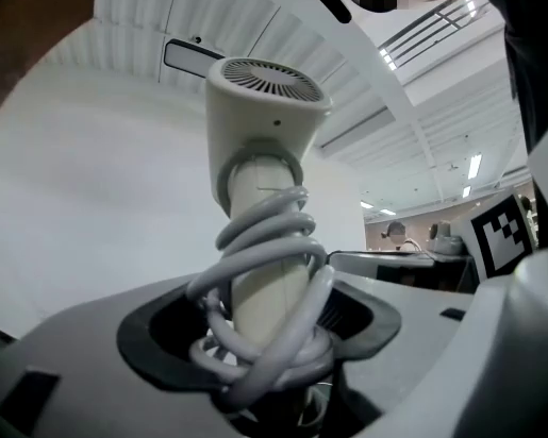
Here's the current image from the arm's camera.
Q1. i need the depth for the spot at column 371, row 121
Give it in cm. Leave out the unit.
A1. 175.8

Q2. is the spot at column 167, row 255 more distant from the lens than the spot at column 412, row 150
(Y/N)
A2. N

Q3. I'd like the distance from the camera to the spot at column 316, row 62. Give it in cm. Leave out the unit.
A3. 111.9

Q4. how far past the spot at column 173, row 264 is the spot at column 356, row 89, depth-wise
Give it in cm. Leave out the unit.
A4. 30.9

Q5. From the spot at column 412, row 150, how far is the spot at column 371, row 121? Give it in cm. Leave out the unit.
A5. 110.3

